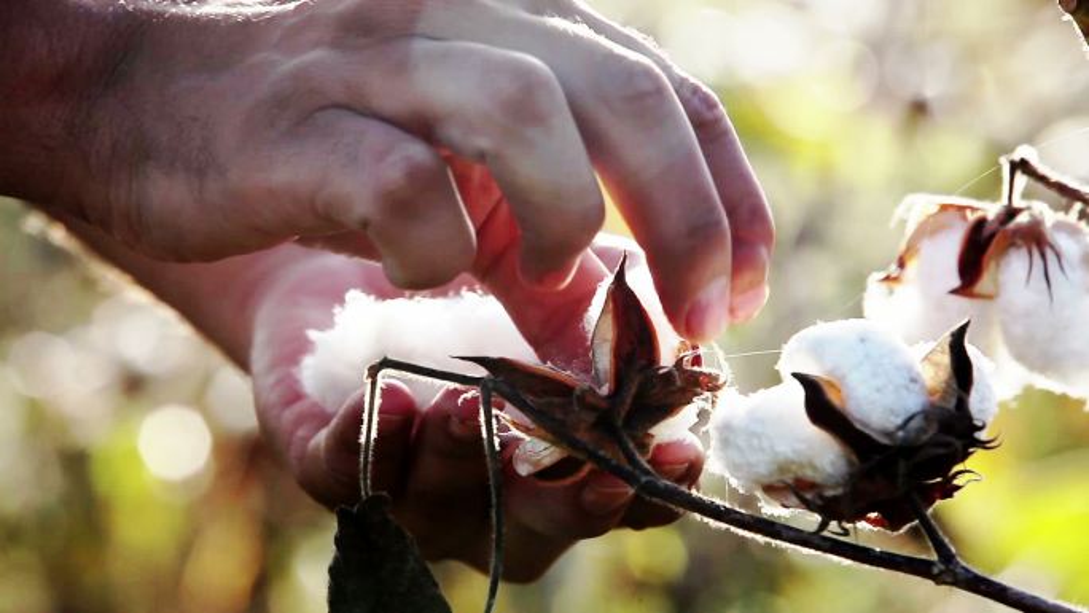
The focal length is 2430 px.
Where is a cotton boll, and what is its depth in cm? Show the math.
Pixel: (406, 341)
Edge pixels: (303, 360), (513, 324)
Size in pixels = sqrt((513 - 303)^2 + (360 - 324)^2) = 213 px
Physical size: about 6.1 cm
Distance from the camera = focal length * physical size / size in pixels = 2430 * 6.1 / 213 = 69.6 cm
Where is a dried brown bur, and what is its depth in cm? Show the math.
Pixel: (608, 386)
Edge pixels: (510, 424), (698, 351)
Size in pixels = sqrt((698 - 510)^2 + (424 - 351)^2) = 202 px
Physical size: about 4.5 cm
Distance from the camera = focal length * physical size / size in pixels = 2430 * 4.5 / 202 = 54.1 cm
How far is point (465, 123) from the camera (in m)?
0.56
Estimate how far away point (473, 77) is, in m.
0.56
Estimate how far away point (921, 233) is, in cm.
60.6
